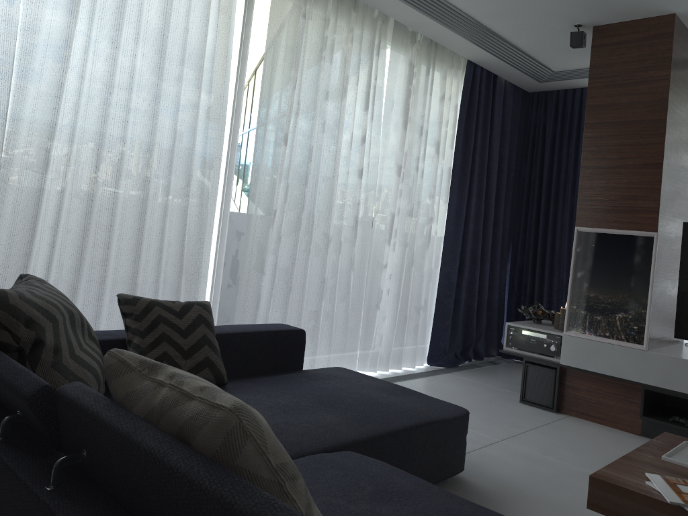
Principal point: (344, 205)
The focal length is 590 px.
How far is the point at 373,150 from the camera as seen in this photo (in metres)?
4.21

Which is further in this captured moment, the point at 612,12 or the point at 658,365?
the point at 612,12

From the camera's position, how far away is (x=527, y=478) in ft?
8.69

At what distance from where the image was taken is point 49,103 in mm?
2642

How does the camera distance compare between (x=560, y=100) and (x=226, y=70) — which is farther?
(x=560, y=100)

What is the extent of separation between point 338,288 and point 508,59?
235cm

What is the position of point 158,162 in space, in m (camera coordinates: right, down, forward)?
(-0.97, -0.22, 3.10)

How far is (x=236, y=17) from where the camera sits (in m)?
3.50

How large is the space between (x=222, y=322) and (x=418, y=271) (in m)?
1.72

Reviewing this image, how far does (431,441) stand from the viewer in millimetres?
2342

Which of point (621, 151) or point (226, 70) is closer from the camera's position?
point (226, 70)

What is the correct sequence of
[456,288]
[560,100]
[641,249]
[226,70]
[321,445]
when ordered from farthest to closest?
[560,100], [456,288], [641,249], [226,70], [321,445]

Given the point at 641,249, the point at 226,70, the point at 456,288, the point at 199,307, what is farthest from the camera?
the point at 456,288

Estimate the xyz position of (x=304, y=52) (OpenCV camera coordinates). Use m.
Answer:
(-0.24, -0.95, 3.69)

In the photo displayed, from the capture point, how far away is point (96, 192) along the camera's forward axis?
2810mm

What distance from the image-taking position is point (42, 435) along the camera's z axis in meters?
1.33

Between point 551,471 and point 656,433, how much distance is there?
1.08 metres

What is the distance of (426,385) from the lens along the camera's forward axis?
4160 mm

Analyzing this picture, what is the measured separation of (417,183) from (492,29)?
124 centimetres

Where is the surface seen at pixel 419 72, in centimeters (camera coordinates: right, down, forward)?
(58, -103, 459)

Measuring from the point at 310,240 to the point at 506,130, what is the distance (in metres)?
2.59

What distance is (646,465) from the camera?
196 centimetres

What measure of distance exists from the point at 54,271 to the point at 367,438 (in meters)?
1.66
